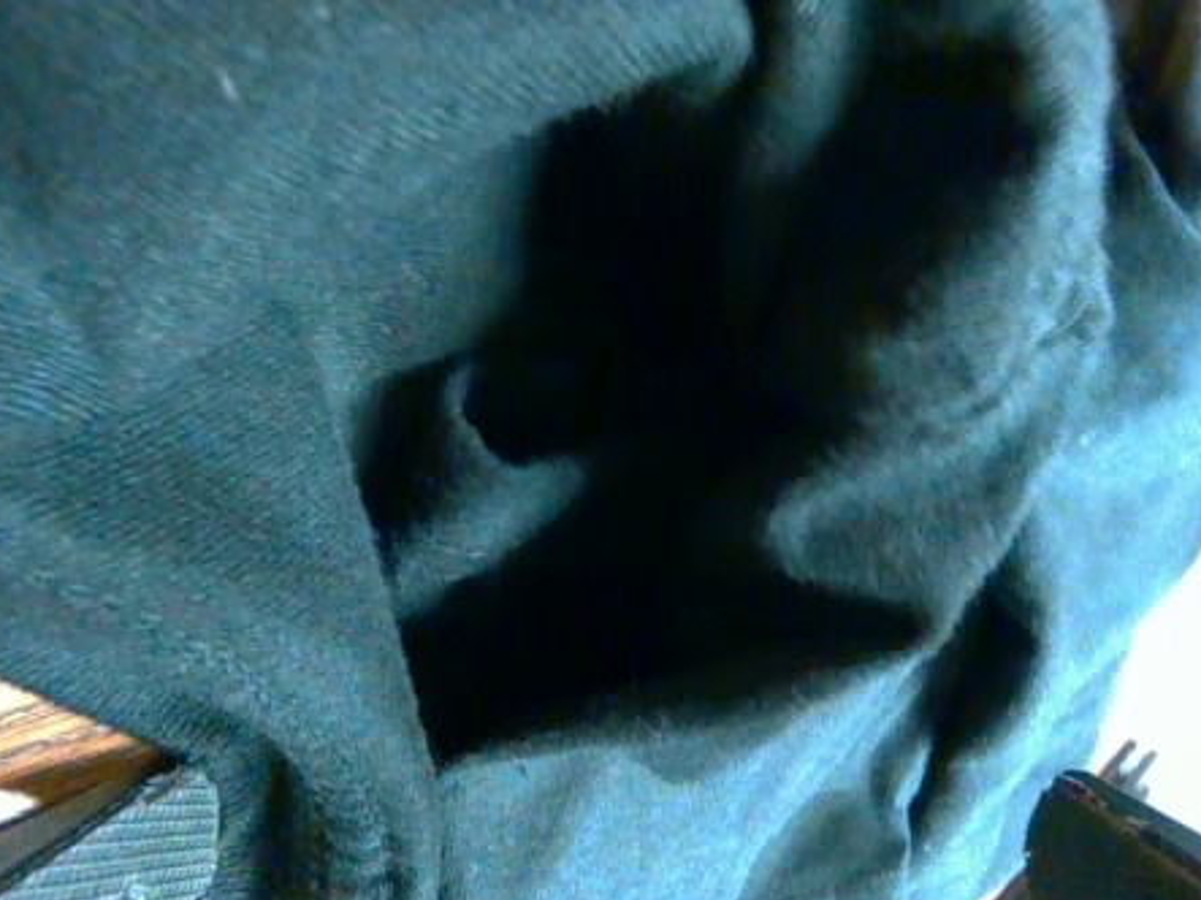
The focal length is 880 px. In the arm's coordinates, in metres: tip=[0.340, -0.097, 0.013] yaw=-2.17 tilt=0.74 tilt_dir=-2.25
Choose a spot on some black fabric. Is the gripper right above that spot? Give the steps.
Black fabric: pixel (530, 407)
Going straight down, the gripper lands at: (554, 749)
Error right in the picture ≈ 0.009 m (measured in the arm's xy plane; from this camera angle, the point appears left of the landing spot)
Error up in the picture ≈ 0.036 m
Picture right, in the arm's axes = (cos(yaw), sin(yaw)) = (cos(-2.17), sin(-2.17)) = (-0.564, -0.826)
Picture up, in the arm's axes = (-sin(yaw), cos(yaw)) = (0.826, -0.564)
Move = error right × picture right + error up × picture up = 0.009 × (-0.564, -0.826) + 0.036 × (0.826, -0.564) = (0.025, -0.028) m
Goal = tip + move = (0.340, -0.097) + (0.025, -0.028) = (0.365, -0.125) m
Length of the move = √(0.025² + (-0.028)²) = 0.038 m
Lined up (within 0.02 m)? 0.038 ≥ 0.02, so no
